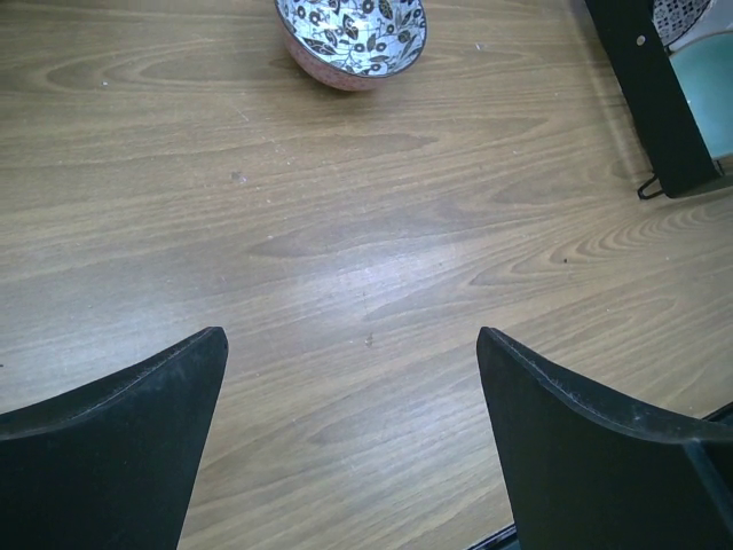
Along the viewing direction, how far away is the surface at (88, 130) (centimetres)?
29.7

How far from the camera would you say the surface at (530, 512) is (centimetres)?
10.2

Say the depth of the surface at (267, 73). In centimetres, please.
35.2

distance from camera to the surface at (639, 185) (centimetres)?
47.2

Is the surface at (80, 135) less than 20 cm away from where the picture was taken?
No.

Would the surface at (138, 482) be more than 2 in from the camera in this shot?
Yes.

